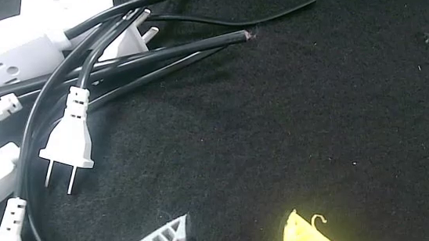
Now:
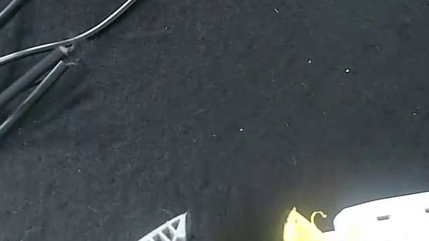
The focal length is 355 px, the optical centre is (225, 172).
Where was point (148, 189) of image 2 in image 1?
[256, 182]
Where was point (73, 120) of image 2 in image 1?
[210, 93]
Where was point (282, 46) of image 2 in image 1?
[415, 103]
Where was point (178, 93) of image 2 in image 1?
[307, 107]
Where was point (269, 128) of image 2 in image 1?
[380, 173]
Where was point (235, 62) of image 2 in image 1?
[367, 100]
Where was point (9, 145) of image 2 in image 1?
[150, 92]
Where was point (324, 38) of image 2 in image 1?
out of view
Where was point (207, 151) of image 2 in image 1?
[317, 170]
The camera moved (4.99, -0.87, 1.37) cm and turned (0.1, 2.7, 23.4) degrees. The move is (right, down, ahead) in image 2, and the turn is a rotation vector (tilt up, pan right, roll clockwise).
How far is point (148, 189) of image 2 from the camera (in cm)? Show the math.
In image 1: (256, 182)
Lens distortion: small
With the camera's turn undone = (256, 182) rotated by (-0.1, -2.7, -23.4) degrees = (241, 173)
Shift in x = 241 - 148 = 93 px
Pixels from centre = 241 - 225 = 16 px
Depth = (focal length * move right - pixels from centre * move ahead) / shift = (355 * 4.99 - 16 * 1.37) / 93 = (1771.45 - 21.92) / 93 = 1749.53 / 93 = 18.8 cm
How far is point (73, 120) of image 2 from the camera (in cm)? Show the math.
In image 1: (210, 93)
Lens distortion: small
With the camera's turn undone = (210, 93) rotated by (-0.1, -2.7, -23.4) degrees = (163, 109)
Shift in x = 163 - 73 = 90 px
Pixels from centre = 163 - 225 = -62 px
Depth = (focal length * move right - pixels from centre * move ahead) / shift = (355 * 4.99 - (-62) * 1.37) / 90 = (1771.45 - (-84.94)) / 90 = 1856.39 / 90 = 20.6 cm
